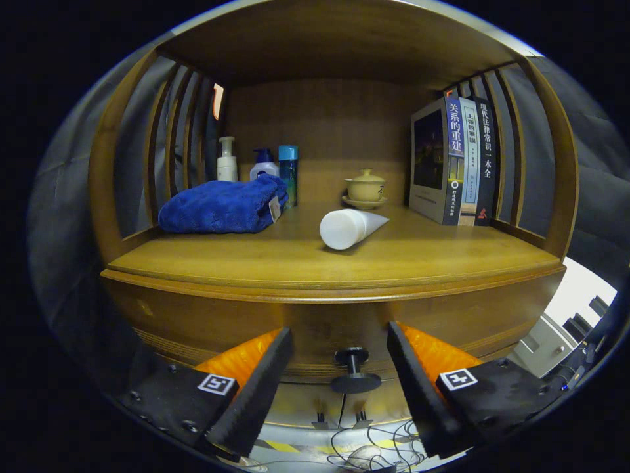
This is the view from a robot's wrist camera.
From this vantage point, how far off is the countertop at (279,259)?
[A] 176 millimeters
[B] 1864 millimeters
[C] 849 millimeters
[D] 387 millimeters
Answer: [A] 176 millimeters
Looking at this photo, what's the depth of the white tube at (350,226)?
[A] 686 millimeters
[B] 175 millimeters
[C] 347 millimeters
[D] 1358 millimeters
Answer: [B] 175 millimeters
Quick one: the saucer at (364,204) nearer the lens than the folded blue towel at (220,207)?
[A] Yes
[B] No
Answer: [B] No
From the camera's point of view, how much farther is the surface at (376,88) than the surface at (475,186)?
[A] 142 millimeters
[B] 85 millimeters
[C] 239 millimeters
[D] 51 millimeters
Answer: [A] 142 millimeters
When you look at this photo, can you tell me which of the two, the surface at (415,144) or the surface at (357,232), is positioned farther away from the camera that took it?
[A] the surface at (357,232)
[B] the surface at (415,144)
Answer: [B] the surface at (415,144)
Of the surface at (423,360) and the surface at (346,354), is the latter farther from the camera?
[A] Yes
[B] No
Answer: [A] Yes
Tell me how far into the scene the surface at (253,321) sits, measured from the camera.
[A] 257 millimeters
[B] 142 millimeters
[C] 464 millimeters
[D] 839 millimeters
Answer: [B] 142 millimeters
